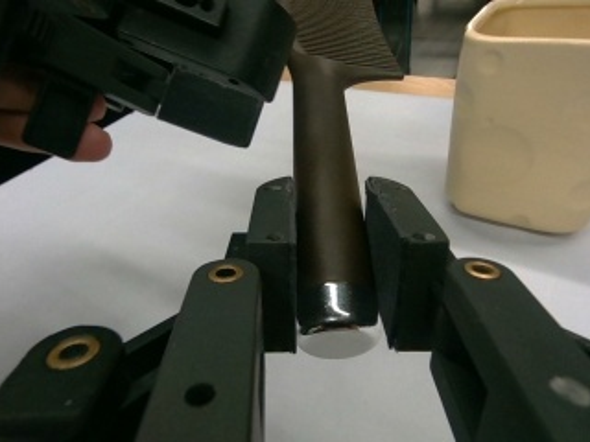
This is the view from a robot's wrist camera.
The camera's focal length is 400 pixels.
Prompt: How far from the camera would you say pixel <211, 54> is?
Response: 9.5 centimetres

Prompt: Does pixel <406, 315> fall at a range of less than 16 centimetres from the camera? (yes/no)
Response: Yes

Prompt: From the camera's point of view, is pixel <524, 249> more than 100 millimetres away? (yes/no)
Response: Yes

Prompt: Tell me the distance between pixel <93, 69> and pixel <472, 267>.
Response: 14.5 centimetres

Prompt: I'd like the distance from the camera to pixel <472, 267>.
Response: 7.2 centimetres

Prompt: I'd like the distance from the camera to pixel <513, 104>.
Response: 18.9 centimetres

